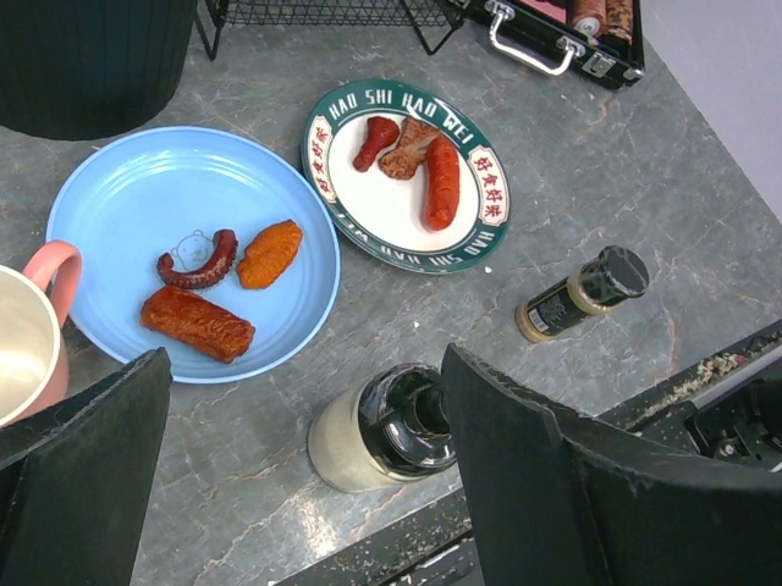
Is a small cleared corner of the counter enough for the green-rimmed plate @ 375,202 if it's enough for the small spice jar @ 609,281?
no

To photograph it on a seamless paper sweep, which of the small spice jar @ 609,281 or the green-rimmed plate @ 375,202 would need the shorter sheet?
the small spice jar

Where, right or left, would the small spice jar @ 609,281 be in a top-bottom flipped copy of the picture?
right

